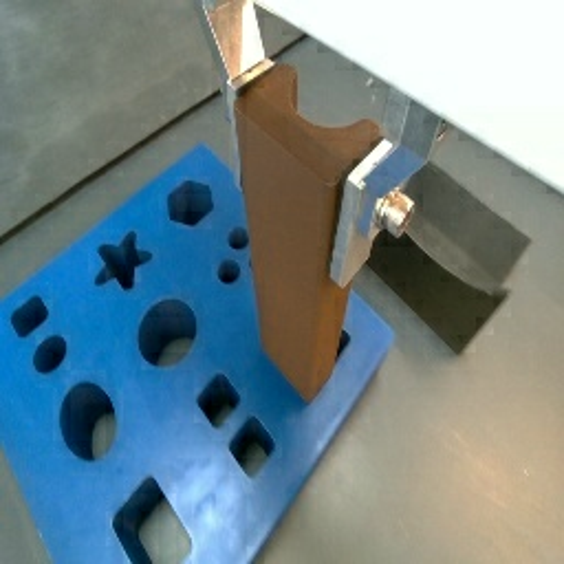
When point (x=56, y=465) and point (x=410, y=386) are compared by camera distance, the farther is point (x=410, y=386).
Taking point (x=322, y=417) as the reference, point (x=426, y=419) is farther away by 5.2 cm.
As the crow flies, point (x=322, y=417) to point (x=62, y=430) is 17.2 cm.
